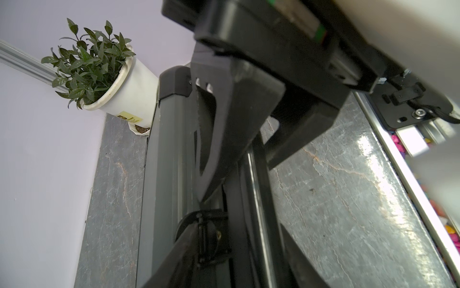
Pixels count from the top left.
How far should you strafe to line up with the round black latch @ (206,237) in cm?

Estimate: 1.3 centimetres left.

